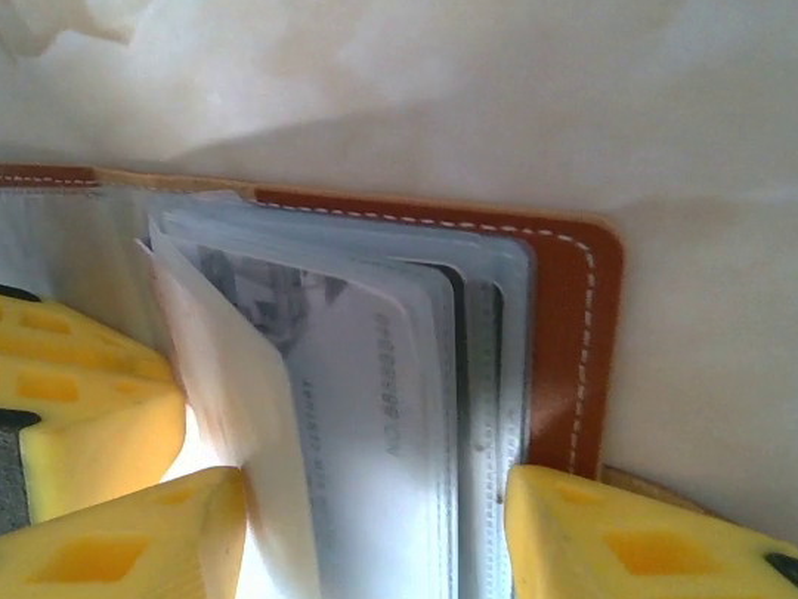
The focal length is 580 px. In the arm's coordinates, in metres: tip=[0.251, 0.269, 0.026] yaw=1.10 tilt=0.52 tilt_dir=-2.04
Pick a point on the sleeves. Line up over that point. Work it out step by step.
Sleeves: pixel (387, 357)
Going straight down, the gripper lands at: (383, 484)
Offset right in the image ≈ 0.000 m
Offset up in the image ≈ 0.025 m
Image right, in the arm's axes = (cos(yaw), sin(yaw)) = (cos(1.10), sin(1.10)) = (0.454, 0.891)
Image up, in the arm's axes = (-sin(yaw), cos(yaw)) = (-0.891, 0.454)
Move = offset right · image right + offset up · image up = 0.000 · (0.454, 0.891) + 0.025 · (-0.891, 0.454) = (-0.022, 0.011) m
Target = tip + move = (0.251, 0.269) + (-0.022, 0.011) = (0.229, 0.280) m
Length of the move = √((-0.022)² + 0.011²) = 0.025 m
Lined up before moving (within 0.02 m)? 0.025 ≥ 0.02, so no
